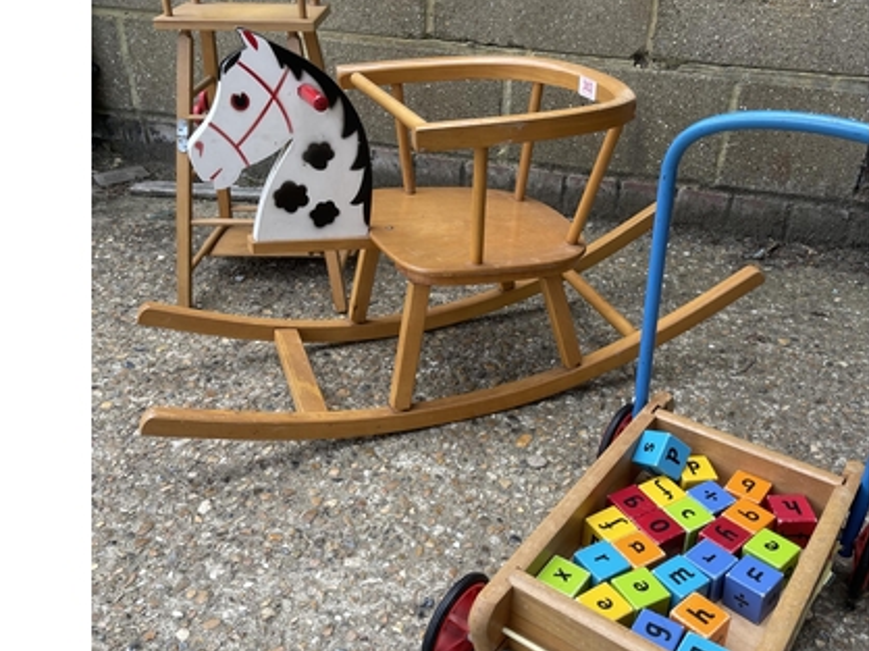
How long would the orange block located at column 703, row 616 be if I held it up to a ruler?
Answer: Approximately 0.044 metres.
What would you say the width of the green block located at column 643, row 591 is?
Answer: 0.034 metres
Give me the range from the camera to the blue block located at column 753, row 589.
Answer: It's about 0.986 metres away.
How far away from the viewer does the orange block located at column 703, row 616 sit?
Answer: The camera is 0.970 metres from the orange block located at column 703, row 616.
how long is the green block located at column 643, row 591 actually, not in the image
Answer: Around 0.051 metres, longest side.
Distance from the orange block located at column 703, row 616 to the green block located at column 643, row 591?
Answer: That's roughly 0.052 metres.
